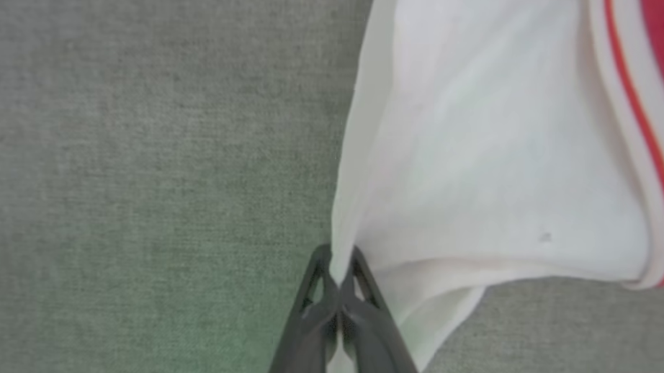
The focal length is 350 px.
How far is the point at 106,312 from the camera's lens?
128 millimetres

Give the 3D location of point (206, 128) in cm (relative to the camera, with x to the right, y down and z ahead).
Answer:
(-4.4, -2.0, 12.5)

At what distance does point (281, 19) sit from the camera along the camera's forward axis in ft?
0.408

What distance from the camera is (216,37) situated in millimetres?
126

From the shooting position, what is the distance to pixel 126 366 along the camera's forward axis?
0.128 meters

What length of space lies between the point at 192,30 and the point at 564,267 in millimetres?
151

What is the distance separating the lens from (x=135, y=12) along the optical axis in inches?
5.10

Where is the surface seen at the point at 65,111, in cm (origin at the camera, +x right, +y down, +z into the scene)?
(-9.7, -2.8, 13.1)

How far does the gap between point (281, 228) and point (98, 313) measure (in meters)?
0.076

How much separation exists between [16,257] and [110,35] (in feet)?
0.296

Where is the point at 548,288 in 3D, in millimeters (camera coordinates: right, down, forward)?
(75, 35, 119)

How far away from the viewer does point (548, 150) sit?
10.5 centimetres

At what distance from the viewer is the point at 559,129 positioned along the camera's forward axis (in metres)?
0.105

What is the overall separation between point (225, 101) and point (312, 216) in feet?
0.164

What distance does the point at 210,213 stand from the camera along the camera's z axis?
12.5cm

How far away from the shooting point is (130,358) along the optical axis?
128 mm

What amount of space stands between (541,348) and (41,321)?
0.604ft

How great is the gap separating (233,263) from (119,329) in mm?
50
